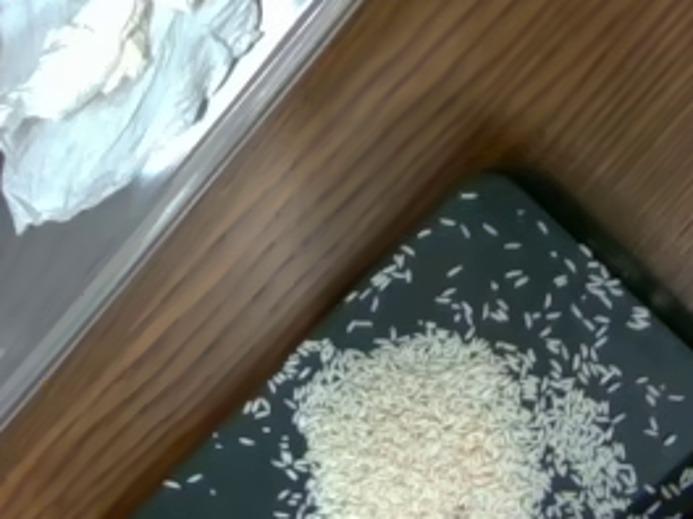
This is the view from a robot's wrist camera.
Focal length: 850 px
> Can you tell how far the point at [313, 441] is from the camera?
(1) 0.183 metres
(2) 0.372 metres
2
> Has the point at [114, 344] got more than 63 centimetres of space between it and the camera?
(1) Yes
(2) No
2
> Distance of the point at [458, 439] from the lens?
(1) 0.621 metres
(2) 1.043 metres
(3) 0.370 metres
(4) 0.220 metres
3
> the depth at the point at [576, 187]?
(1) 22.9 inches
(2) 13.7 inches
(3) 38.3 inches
2
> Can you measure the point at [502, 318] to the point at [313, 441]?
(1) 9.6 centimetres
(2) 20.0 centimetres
1
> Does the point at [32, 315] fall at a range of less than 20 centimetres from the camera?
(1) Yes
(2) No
2
